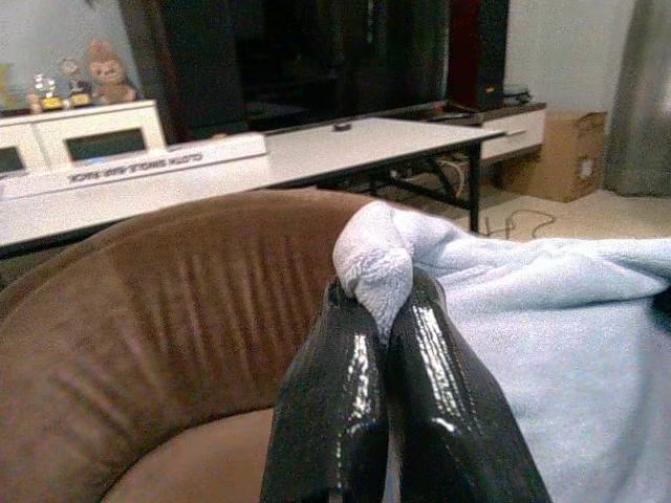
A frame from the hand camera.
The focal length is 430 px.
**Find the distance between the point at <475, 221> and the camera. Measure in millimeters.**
The point at <475, 221> sits about 1305 millimeters away.

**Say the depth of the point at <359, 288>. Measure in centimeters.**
Looks like 7.6 centimeters.

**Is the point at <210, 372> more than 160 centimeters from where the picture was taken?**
no

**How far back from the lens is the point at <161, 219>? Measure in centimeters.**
That's 76.0 centimeters.

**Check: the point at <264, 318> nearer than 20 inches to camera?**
no

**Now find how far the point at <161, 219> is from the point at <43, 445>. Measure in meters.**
roughly 0.376 meters

